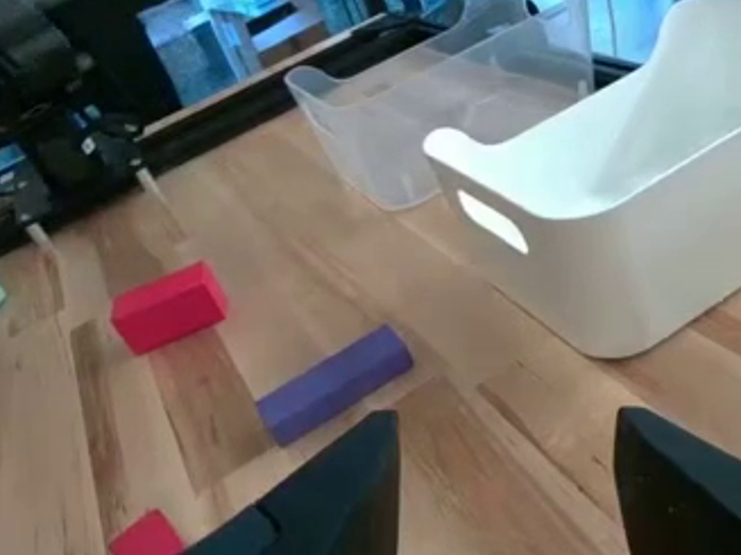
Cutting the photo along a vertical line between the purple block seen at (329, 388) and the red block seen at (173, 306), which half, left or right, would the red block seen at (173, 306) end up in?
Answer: left
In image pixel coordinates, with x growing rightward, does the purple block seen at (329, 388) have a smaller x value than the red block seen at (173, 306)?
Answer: no
